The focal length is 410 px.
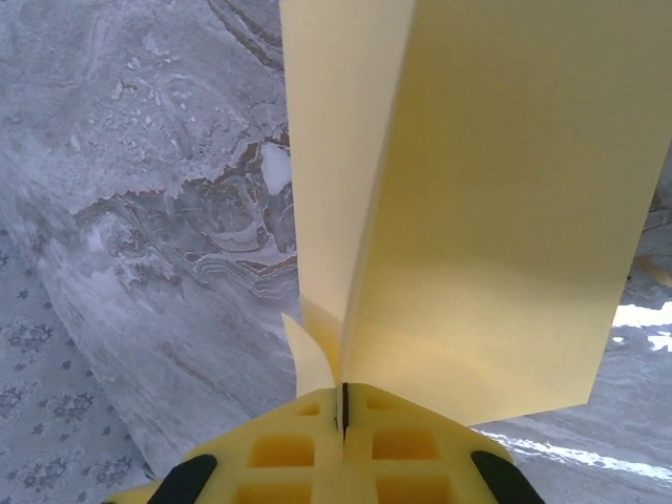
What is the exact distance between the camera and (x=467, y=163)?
9.3 cm

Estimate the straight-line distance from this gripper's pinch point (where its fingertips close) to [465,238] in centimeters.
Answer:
5.0

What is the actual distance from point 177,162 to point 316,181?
0.09 metres

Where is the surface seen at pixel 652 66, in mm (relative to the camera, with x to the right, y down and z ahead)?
(53, -31, 69)

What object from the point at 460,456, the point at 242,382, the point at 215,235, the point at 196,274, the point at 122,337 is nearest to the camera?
the point at 460,456

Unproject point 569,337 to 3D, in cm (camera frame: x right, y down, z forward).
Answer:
(5.6, 2.0, 9.8)

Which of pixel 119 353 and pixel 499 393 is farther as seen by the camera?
pixel 119 353

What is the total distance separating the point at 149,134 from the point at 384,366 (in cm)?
14.7

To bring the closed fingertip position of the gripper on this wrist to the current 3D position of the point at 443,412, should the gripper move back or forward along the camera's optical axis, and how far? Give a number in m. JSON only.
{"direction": "forward", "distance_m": 0.040}

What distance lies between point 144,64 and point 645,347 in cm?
19.4

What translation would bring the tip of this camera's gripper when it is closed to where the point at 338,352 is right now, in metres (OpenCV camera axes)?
(-0.001, 0.003, 0.063)

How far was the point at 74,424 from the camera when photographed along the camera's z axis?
0.57m

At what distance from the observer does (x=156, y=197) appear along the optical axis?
8.25 inches

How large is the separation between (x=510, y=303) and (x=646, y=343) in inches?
1.14

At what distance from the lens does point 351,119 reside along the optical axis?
110mm

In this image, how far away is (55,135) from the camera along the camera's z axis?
266mm

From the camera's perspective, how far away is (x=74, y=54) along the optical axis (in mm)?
202

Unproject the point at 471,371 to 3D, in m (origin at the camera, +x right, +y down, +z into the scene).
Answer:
(0.039, 0.034, 0.118)

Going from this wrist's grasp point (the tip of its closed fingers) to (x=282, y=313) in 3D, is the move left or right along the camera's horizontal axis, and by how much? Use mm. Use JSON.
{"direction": "left", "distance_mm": 25}

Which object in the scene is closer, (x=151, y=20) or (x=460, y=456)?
(x=460, y=456)

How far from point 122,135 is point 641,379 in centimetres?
22.9

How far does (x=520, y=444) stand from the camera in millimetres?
126

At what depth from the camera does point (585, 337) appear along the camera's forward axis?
3.78 inches

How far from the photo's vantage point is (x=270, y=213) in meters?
0.16

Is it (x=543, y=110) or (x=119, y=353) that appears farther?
(x=119, y=353)

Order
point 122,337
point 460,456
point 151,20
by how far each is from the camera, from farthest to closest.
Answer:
point 122,337
point 151,20
point 460,456

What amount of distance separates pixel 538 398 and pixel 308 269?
0.276 ft
